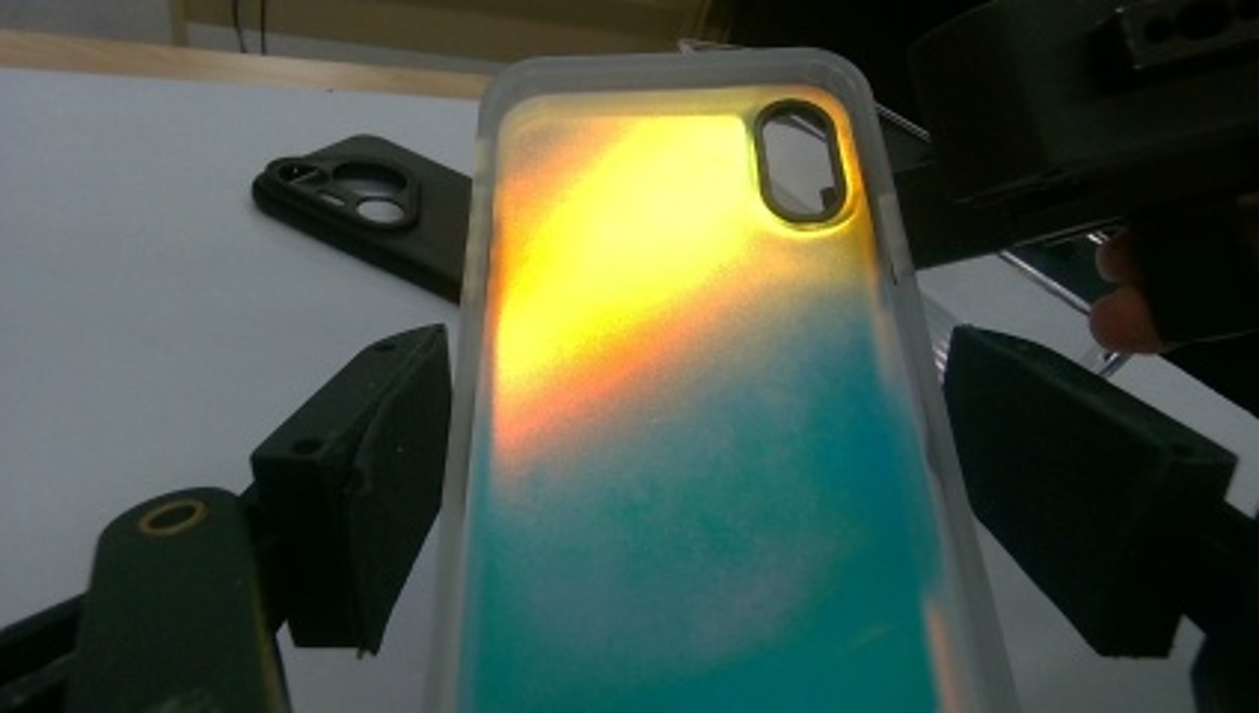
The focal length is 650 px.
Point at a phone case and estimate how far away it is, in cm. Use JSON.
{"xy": [705, 518], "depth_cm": 8.4}
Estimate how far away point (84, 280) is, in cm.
20.0
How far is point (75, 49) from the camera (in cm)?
34.9
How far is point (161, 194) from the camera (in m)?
0.242
